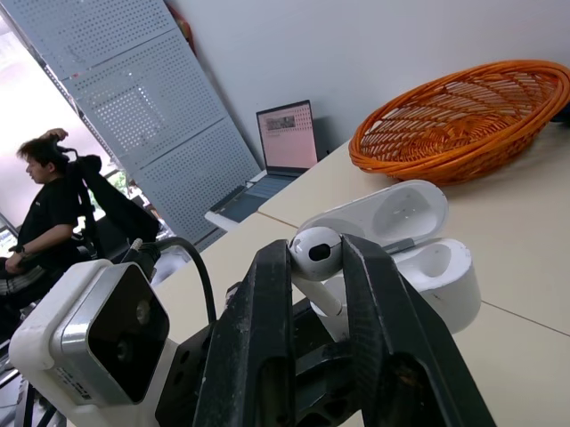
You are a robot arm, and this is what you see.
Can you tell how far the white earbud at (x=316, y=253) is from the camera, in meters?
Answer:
0.098 m
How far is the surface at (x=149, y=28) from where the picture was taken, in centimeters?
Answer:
126.7 cm
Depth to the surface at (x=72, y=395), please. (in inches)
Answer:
4.5 in
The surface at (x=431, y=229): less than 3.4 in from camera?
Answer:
no
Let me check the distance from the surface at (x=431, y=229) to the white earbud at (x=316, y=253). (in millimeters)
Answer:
56 mm
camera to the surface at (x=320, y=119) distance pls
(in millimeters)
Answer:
1002 mm
